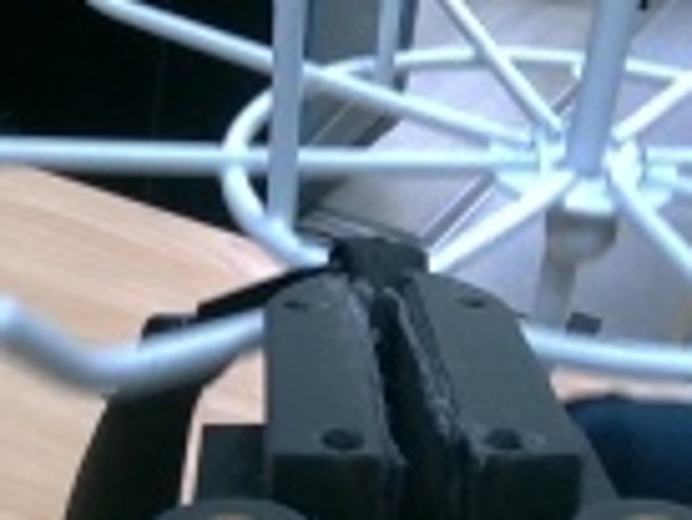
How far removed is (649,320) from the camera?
1758mm

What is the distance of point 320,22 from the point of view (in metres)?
1.641

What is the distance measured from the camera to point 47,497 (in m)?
0.369

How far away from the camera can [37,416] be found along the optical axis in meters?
0.405

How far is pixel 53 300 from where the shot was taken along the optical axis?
471 millimetres

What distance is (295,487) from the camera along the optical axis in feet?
0.260

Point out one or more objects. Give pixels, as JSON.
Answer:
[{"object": "white wire rack", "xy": [598, 174]}]
